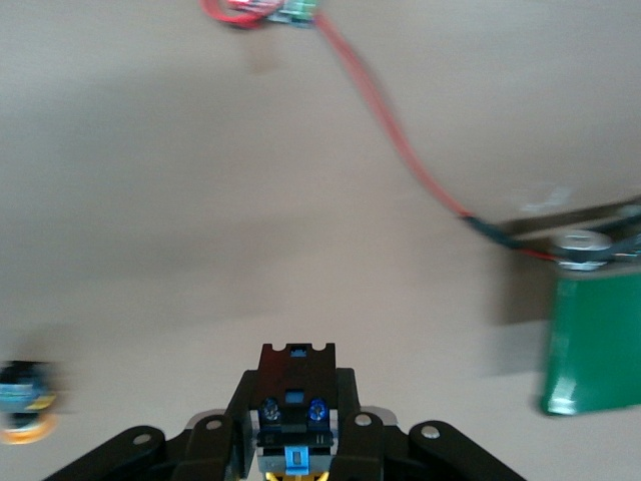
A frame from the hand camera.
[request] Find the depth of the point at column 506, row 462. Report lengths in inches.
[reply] 19.5 inches.
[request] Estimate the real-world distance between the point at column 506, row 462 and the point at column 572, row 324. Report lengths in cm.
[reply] 30.0 centimetres.
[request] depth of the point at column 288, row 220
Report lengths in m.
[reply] 0.319 metres.
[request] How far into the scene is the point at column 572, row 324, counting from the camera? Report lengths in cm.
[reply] 29.5 centimetres.
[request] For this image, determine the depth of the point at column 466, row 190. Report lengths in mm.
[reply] 313 millimetres.
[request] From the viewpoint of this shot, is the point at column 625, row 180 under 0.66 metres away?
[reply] Yes.
